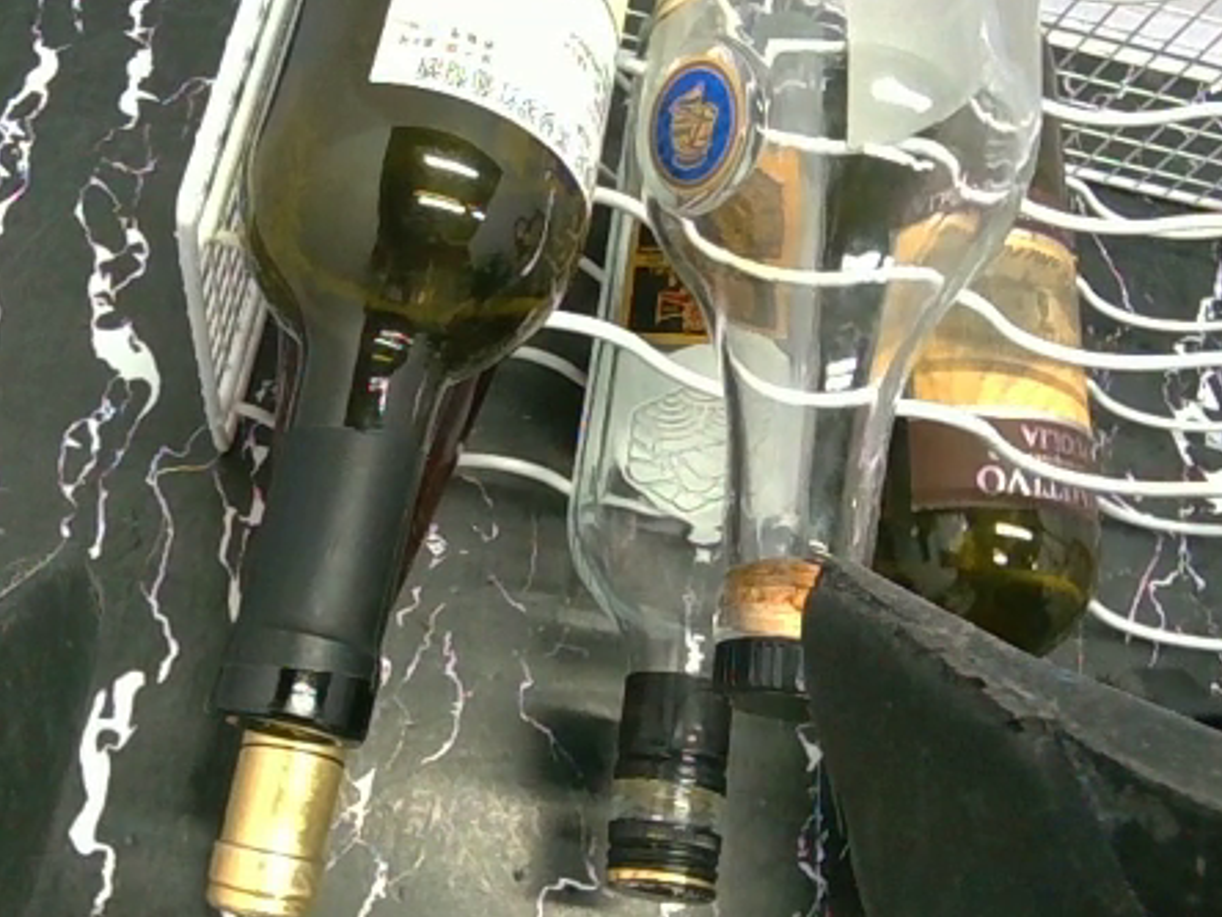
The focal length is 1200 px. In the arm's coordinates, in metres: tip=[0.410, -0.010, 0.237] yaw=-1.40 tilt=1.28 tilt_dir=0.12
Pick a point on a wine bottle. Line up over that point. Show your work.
Wine bottle: pixel (648, 483)
Spot straight below the gripper: (385, 683)
Offset right in the picture ≈ 0.076 m
Offset up in the picture ≈ 0.070 m
Picture right, in the arm's axes = (cos(yaw), sin(yaw)) = (cos(-1.40), sin(-1.40)) = (0.170, -0.985)
Picture up, in the arm's axes = (-sin(yaw), cos(yaw)) = (0.985, 0.170)
Move = offset right * picture right + offset up * picture up = 0.076 * (0.170, -0.985) + 0.070 * (0.985, 0.170) = (0.082, -0.063) m
Target = tip + move = (0.410, -0.010) + (0.082, -0.063) = (0.492, -0.073) m
Distance to move = sqrt(0.082^2 + (-0.063)^2) = 0.103 m
Lined up before moving (within 0.02 m)? 0.103 >= 0.02, so no
